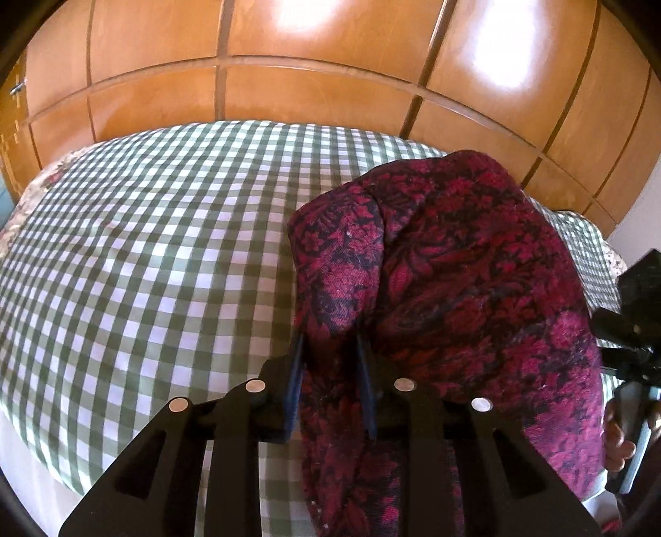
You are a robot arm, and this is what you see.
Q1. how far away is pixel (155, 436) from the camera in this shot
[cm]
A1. 5.0 centimeters

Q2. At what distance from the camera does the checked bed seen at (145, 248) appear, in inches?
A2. 8.6 inches

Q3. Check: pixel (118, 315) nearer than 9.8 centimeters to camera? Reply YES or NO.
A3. NO

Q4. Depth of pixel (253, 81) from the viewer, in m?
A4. 0.377 meters

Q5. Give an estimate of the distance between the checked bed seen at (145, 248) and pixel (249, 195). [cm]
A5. 14.1 centimeters

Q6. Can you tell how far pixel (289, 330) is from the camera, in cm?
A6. 20.2 centimeters

